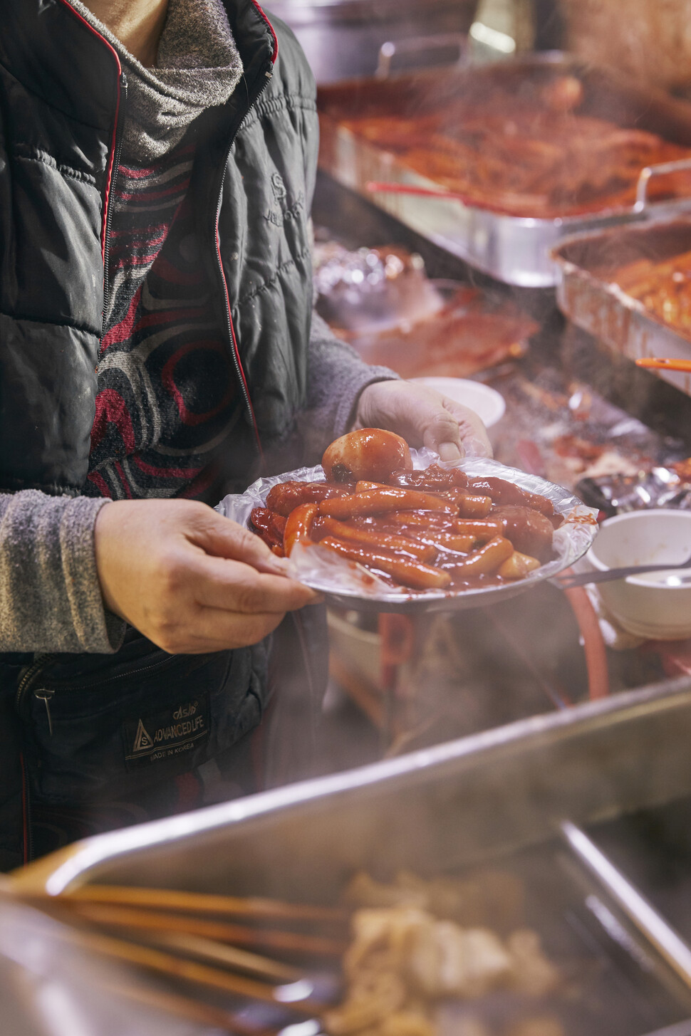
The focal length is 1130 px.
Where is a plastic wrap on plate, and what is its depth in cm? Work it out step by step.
Position in the image: (405, 599)
Opposite edges: (216, 509), (595, 534)
Size in pixels = sqrt((595 - 216)^2 + (534 - 509)^2) = 380 px
True size: about 25.0 cm
Distance from the camera = focal length * true size / size in pixels = 1130 * 25.0 / 380 = 74.3 cm
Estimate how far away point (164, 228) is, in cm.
82.8
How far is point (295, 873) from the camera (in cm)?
60.2
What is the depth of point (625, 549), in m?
0.958
